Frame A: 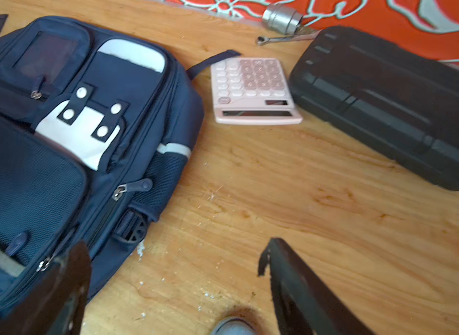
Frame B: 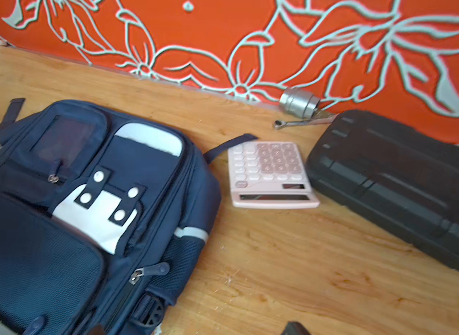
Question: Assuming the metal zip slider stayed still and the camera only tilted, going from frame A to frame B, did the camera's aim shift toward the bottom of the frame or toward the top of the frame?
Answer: toward the top of the frame

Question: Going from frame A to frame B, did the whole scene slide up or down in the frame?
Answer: down

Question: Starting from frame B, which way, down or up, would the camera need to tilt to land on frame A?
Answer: down

